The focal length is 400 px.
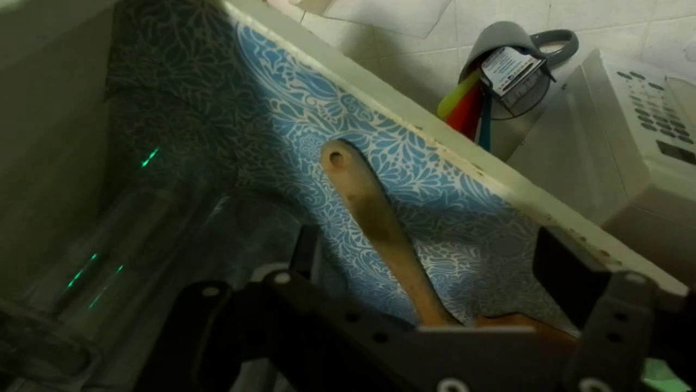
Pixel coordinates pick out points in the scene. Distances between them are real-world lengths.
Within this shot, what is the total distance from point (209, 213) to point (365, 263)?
11.7 cm

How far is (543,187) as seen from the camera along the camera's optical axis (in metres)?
0.487

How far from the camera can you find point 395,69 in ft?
1.882

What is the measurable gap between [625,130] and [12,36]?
1.416ft

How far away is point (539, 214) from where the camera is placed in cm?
22.9

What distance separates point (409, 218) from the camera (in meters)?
0.252

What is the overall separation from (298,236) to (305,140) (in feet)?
0.308

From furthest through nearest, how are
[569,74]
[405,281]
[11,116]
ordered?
[569,74], [405,281], [11,116]

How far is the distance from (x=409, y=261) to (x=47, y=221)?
217 millimetres

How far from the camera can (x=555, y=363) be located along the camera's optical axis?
8.5cm

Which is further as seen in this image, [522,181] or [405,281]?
[405,281]

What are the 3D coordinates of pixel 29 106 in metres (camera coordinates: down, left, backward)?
(-0.038, 0.135, -0.168)

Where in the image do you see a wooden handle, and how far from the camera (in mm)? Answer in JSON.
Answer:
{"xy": [376, 218], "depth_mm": 236}

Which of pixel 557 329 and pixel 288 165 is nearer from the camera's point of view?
pixel 288 165

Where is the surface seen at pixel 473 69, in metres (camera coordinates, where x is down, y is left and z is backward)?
(-0.146, -0.140, -0.456)

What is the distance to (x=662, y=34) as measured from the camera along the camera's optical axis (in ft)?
1.539

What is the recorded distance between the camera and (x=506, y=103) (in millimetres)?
427

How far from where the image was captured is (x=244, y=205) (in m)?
0.253
